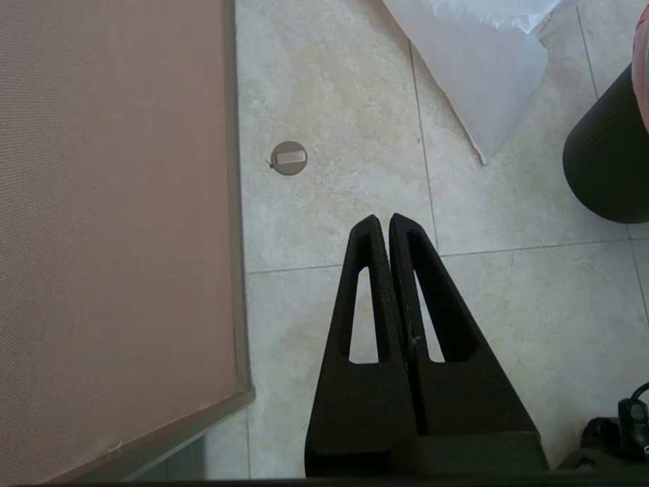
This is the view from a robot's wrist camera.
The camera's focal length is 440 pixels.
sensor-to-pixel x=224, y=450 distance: 613 millimetres.
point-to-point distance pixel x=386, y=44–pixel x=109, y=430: 703 millimetres.
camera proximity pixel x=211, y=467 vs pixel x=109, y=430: Pixel x=109, y=430.
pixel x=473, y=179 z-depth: 694 millimetres.
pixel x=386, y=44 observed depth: 762 millimetres.
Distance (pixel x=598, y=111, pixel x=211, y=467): 737 millimetres.
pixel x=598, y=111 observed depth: 598 millimetres.
